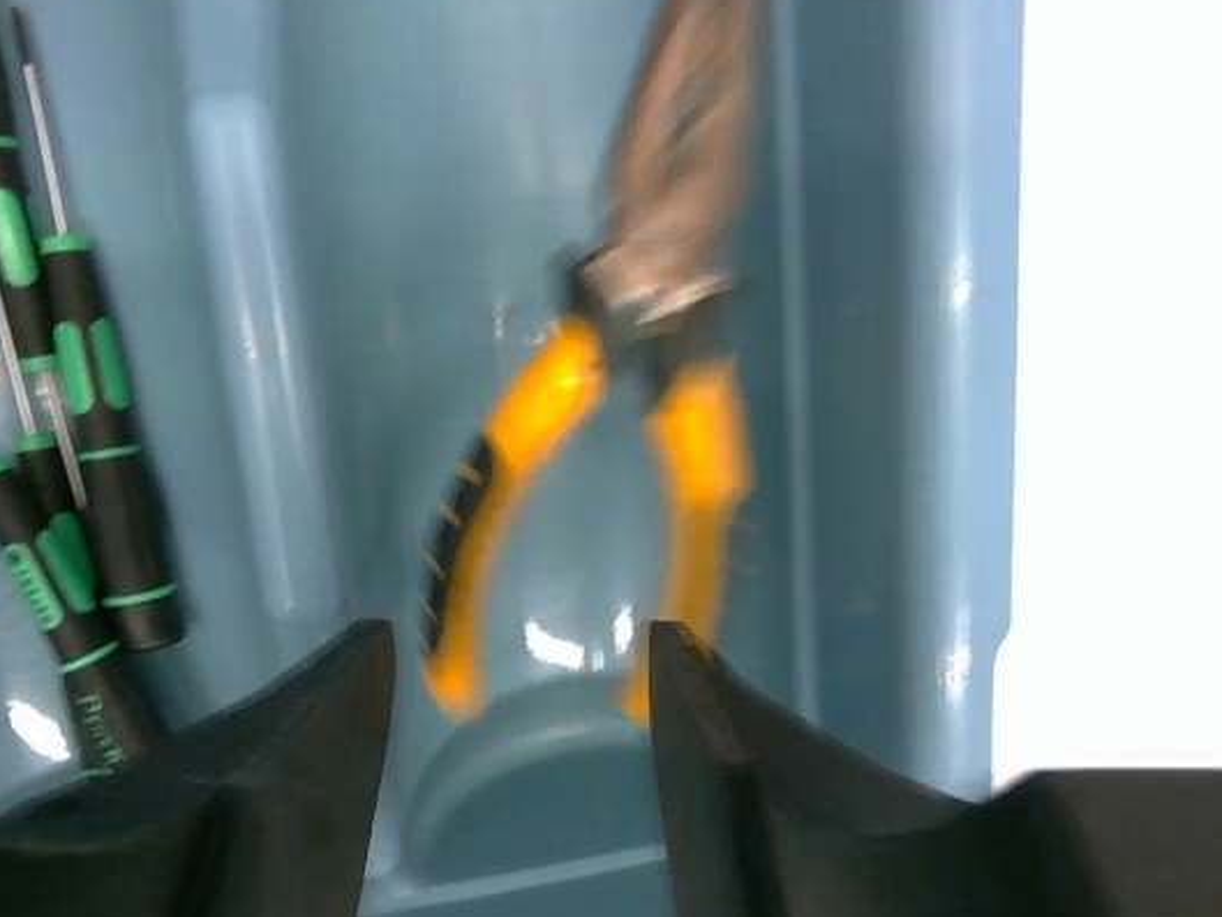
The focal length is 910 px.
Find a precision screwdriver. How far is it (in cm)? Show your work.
Location: (123, 511)
Endpoints: (21, 15), (150, 647)
Apparent size = √((150 - 21)² + (647 - 15)²) = 645 px
Real size ≈ 13.9 cm
Distance = focal length × real size / apparent size = 910 × 13.9 / 645 = 19.6 cm
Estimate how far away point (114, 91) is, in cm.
19.2
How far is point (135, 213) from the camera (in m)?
0.199
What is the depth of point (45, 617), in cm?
20.5
